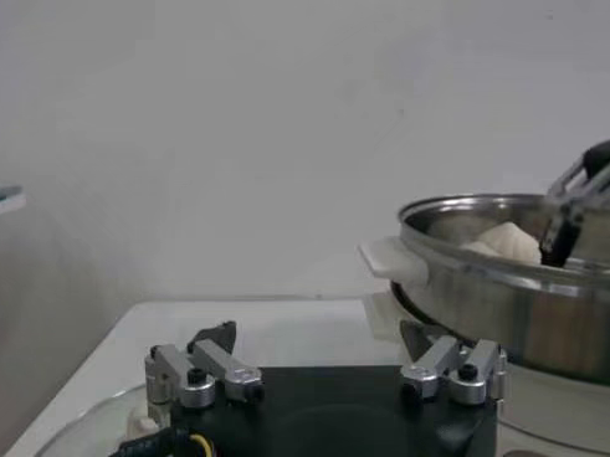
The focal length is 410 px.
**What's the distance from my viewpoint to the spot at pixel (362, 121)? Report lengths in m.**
0.663 m

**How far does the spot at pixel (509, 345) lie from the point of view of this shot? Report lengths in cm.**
27.5 cm

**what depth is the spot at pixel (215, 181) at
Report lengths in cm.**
68.5 cm

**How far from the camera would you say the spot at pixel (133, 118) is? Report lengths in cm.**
65.6 cm

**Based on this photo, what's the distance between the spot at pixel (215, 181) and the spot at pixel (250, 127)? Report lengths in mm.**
108 mm

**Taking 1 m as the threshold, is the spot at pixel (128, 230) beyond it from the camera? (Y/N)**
N

